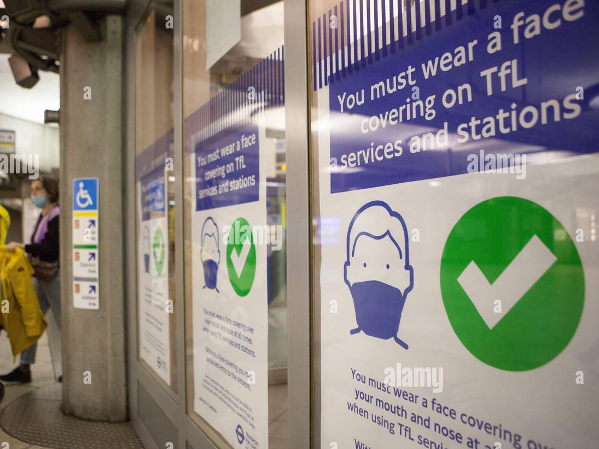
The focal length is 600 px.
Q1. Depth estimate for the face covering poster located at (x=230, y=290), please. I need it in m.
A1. 2.445 meters

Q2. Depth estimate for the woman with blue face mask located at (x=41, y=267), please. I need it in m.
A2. 4.586 meters

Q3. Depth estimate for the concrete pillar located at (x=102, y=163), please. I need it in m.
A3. 3.892 meters

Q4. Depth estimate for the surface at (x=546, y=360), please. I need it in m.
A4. 1.546 meters

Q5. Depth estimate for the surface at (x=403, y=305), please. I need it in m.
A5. 1.764 meters

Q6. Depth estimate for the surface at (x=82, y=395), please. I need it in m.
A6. 3.946 meters

